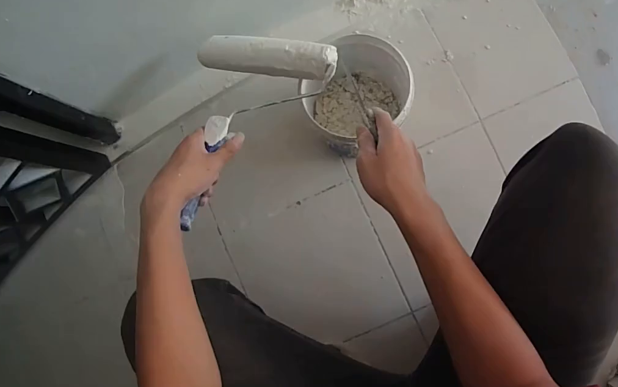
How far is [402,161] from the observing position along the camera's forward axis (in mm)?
399

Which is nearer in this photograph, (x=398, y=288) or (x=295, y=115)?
(x=398, y=288)

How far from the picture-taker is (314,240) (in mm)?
744

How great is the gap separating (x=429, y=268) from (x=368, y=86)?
473 millimetres

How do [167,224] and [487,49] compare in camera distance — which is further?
[487,49]

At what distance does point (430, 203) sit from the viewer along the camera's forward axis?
15.16 inches

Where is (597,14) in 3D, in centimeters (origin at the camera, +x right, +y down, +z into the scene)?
(77.4, -49.1, 71.3)

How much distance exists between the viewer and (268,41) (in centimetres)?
54.2

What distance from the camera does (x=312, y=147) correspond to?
77.1cm

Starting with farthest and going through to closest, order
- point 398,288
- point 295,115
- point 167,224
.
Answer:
point 295,115, point 398,288, point 167,224

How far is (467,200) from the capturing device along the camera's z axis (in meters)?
0.695

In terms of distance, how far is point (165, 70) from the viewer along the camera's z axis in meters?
0.742

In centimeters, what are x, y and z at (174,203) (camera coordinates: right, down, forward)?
(-14.9, 1.2, 39.8)

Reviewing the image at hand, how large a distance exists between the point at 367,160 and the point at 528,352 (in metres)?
0.267

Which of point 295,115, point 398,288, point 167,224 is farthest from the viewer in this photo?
point 295,115

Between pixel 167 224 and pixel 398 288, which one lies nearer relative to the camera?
pixel 167 224

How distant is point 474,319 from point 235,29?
687 mm

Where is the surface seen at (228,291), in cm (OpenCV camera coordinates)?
(-10.9, 12.8, 47.7)

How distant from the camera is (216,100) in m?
0.771

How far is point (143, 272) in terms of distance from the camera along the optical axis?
0.368 m

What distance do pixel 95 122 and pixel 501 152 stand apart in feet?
2.807

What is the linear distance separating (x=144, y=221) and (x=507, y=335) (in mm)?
394

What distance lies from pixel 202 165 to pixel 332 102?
0.377 meters
